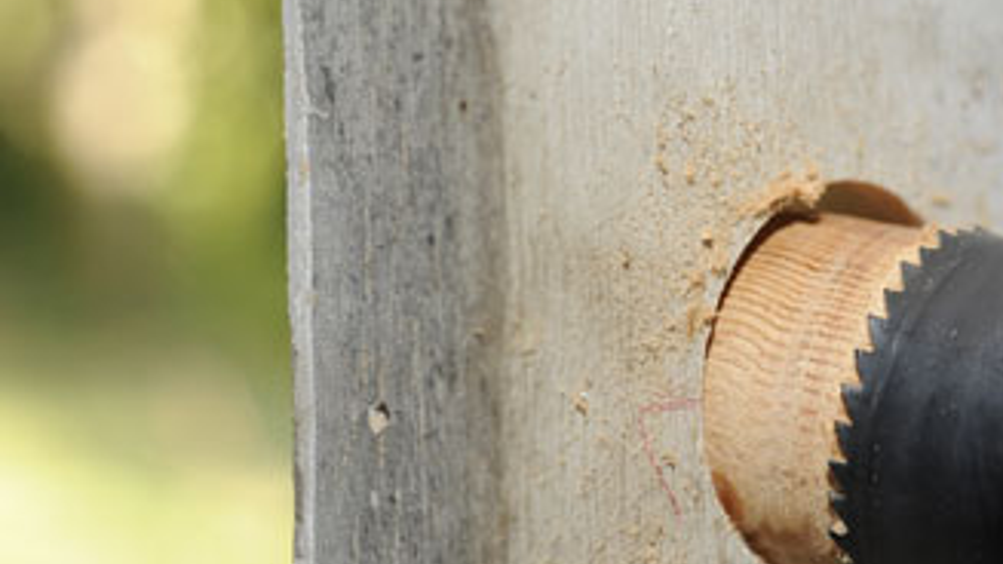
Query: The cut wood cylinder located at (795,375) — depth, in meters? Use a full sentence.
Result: The z-distance from the camera to the cut wood cylinder located at (795,375) is 0.34 meters.
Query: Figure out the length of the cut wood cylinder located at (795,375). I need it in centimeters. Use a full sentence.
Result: The estimate for the length of the cut wood cylinder located at (795,375) is 5 centimeters.
